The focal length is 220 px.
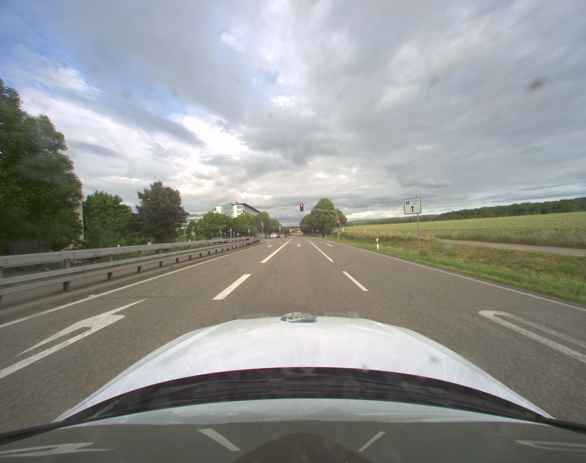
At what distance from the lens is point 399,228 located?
3942 centimetres

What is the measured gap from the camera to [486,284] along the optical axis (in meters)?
6.05

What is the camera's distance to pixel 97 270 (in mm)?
6491

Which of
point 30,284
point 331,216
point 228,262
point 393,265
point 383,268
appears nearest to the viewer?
point 30,284

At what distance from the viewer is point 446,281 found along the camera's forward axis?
21.4ft

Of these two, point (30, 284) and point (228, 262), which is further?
point (228, 262)

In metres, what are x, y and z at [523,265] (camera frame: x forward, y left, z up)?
(9.20, -9.65, -1.42)

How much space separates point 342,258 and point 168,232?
2736cm

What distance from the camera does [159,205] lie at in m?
27.9

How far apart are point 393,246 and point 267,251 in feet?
36.8

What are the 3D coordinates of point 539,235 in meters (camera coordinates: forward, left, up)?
(13.47, -15.11, -0.22)

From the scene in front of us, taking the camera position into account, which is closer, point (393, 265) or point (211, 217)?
point (393, 265)

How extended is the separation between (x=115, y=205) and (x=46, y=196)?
1601 inches

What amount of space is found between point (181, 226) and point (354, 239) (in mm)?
28333

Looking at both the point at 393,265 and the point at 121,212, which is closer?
the point at 393,265

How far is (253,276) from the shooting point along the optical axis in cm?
775

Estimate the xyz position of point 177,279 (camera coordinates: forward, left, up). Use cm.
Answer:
(776, 400, -164)

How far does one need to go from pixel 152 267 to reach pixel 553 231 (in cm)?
2311

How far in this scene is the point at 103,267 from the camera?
21.8 feet

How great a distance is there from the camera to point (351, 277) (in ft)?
24.4

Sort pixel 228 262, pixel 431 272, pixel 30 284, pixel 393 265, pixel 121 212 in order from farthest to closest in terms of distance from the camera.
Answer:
pixel 121 212
pixel 228 262
pixel 393 265
pixel 431 272
pixel 30 284

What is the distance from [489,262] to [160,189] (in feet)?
109

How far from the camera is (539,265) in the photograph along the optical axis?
8.71 meters
